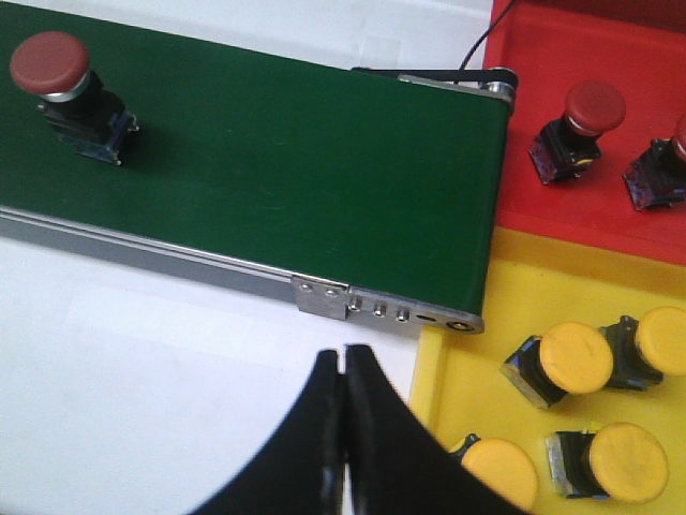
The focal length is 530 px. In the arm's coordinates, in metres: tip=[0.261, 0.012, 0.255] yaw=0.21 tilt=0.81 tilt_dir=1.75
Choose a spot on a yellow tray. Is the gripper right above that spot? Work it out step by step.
Yellow tray: pixel (456, 403)
Spot straight below the gripper: (341, 461)
Error right in the picture ≈ 0.075 m
Error up in the picture ≈ 0.033 m
Picture right, in the arm's axes = (cos(yaw), sin(yaw)) = (cos(0.21), sin(0.21)) = (0.978, 0.208)
Picture up, in the arm's axes = (-sin(yaw), cos(yaw)) = (-0.208, 0.978)
Move = error right × picture right + error up × picture up = 0.075 × (0.978, 0.208) + 0.033 × (-0.208, 0.978) = (0.066, 0.048) m
Goal = tip + move = (0.261, 0.012) + (0.066, 0.048) = (0.327, 0.060) m
Length of the move = √(0.066² + 0.048²) = 0.082 m
Lined up (within 0.02 m)? 0.082 ≥ 0.02, so no
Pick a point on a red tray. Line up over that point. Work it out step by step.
Red tray: pixel (634, 231)
Spot straight below the gripper: (341, 461)
Error right in the picture ≈ 0.215 m
Error up in the picture ≈ 0.151 m
Picture right, in the arm's axes = (cos(yaw), sin(yaw)) = (cos(0.21), sin(0.21)) = (0.978, 0.208)
Picture up, in the arm's axes = (-sin(yaw), cos(yaw)) = (-0.208, 0.978)
Move = error right × picture right + error up × picture up = 0.215 × (0.978, 0.208) + 0.151 × (-0.208, 0.978) = (0.179, 0.192) m
Goal = tip + move = (0.261, 0.012) + (0.179, 0.192) = (0.440, 0.204) m
Length of the move = √(0.179² + 0.192²) = 0.262 m
Lined up to begin with (within 0.02 m)? 0.262 ≥ 0.02, so no
